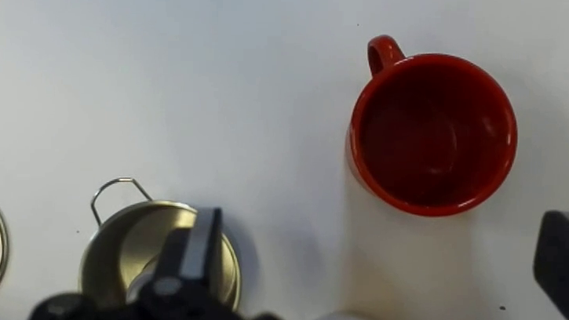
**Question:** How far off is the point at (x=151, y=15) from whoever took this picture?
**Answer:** 40.9 centimeters

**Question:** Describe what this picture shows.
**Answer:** A red mug and a shiny metal container with a wire handle sit on a white surface, seen from above. Dark gripper parts cover some of the metal container and also show at the right edge. Another round metal rim is just visible at the left edge.

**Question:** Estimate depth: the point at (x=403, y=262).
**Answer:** 40.1 centimeters

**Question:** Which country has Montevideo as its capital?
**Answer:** Uruguay

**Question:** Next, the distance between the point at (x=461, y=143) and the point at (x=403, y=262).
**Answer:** 9.1 centimeters

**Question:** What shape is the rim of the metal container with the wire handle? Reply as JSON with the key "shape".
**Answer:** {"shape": "round"}

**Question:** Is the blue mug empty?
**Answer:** The mug is red, and it looks empty.

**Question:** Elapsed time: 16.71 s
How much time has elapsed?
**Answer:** 16.71 s

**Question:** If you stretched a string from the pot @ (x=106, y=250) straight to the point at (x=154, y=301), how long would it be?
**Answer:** 27.5 centimeters

